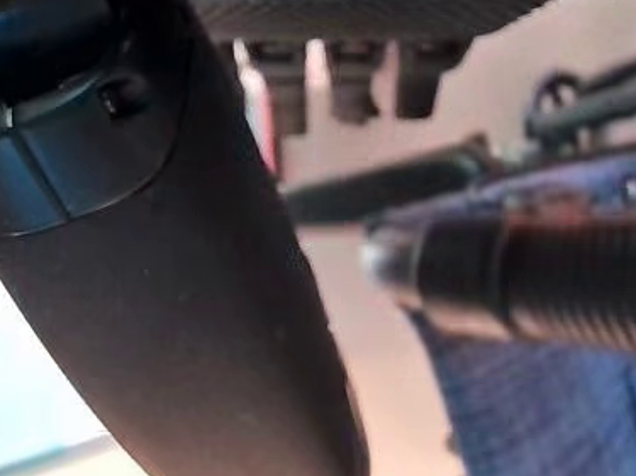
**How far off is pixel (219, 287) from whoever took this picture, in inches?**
2.4 inches

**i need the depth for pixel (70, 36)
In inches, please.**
1.9 inches

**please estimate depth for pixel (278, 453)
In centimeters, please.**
7.4 centimeters

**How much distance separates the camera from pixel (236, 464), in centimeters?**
7.4 centimeters

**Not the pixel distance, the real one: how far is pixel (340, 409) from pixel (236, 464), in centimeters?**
1.7 centimeters

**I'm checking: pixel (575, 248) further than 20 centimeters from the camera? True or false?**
False

